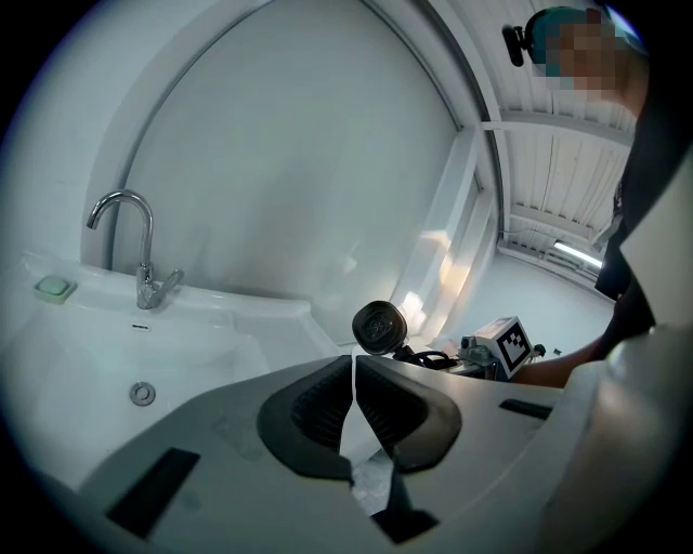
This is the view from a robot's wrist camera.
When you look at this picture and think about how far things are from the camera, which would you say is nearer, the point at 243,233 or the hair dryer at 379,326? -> The hair dryer at 379,326
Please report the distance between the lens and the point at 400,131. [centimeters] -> 70.5 centimeters
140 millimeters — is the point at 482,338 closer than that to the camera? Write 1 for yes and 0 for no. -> 0
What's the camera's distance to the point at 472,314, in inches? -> 125.1 inches
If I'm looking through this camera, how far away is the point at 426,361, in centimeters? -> 21.3 centimeters
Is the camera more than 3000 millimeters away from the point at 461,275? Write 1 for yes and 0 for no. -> 0
